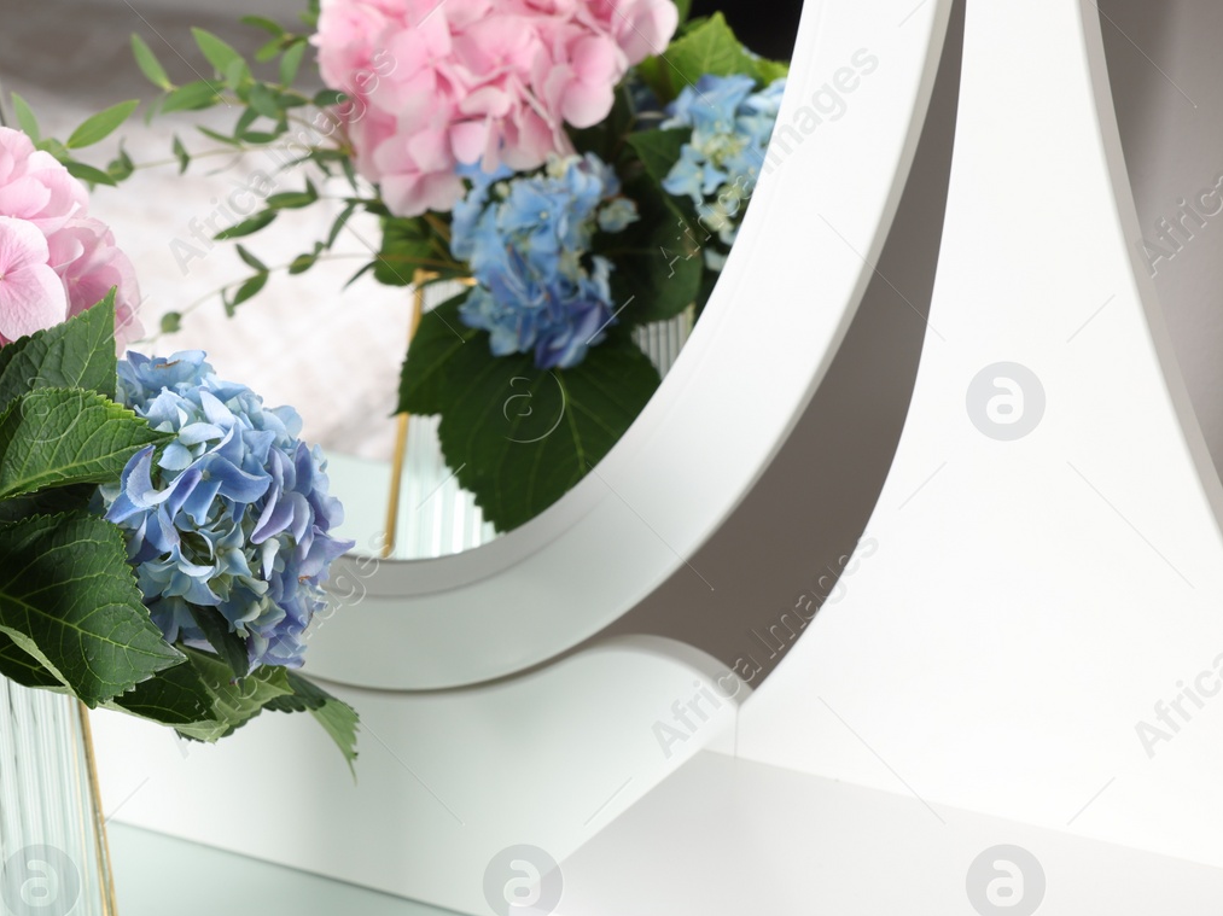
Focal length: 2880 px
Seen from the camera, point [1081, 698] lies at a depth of 103.8 cm.
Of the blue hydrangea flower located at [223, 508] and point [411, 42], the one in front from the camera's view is the blue hydrangea flower located at [223, 508].
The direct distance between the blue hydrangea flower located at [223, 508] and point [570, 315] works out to 27.0 cm.
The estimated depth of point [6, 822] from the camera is 100.0 cm.
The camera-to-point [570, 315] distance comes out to 114.1 cm.
